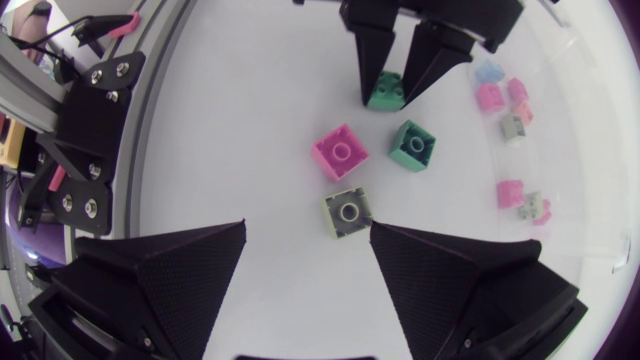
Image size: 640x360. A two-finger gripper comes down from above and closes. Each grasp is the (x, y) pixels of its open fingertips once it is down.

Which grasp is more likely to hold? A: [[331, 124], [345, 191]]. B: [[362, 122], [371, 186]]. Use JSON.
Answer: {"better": "A", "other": "slips"}

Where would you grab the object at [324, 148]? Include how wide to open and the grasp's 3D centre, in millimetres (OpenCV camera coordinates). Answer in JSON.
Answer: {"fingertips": [[309, 176], [361, 138]], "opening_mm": 55, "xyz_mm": [21, -10, 180]}

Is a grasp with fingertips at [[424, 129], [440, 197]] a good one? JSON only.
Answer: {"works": false, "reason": "slips"}

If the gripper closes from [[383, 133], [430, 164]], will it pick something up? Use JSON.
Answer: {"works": true}

